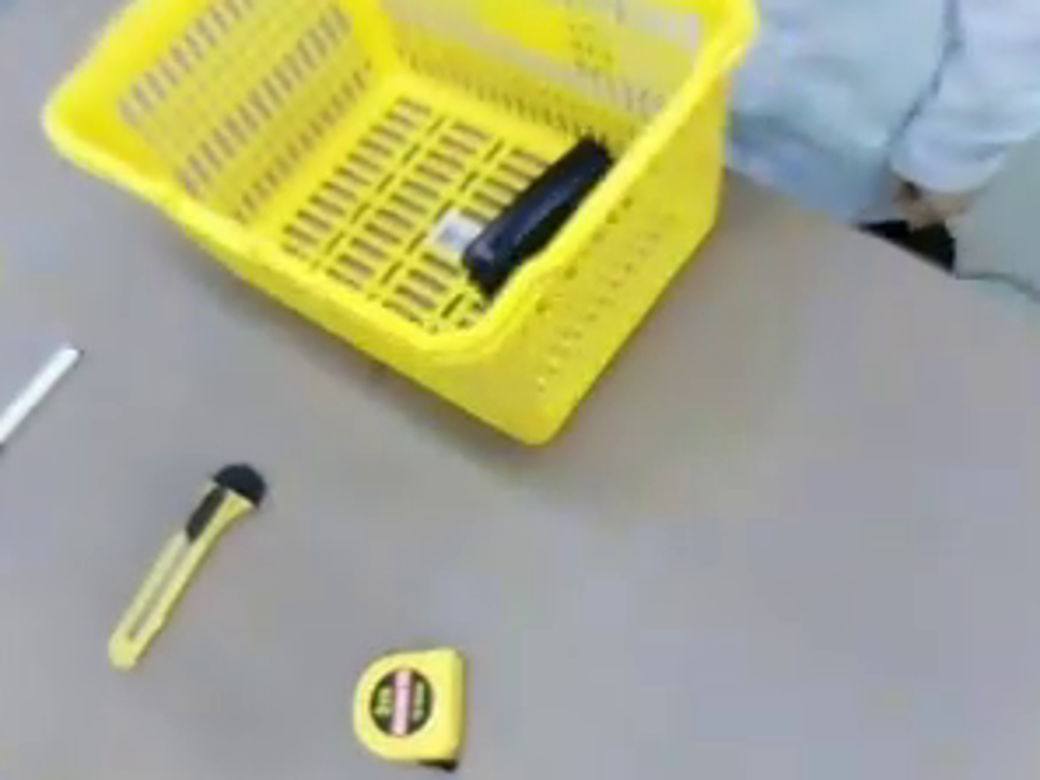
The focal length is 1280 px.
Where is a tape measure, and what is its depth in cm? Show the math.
Pixel: (411, 690)
Endpoints: (409, 652), (409, 760)
Size in the image = 760 - 652 = 108 px
True size: about 5.9 cm
Distance from the camera = focal length * true size / size in the image = 1280 * 5.9 / 108 = 69.9 cm
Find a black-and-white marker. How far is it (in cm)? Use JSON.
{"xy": [22, 410], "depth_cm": 83.6}
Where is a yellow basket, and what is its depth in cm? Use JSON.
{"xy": [372, 54], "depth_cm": 84.0}
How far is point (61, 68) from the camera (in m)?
0.971
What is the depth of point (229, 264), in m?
0.812
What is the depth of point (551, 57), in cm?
74.3
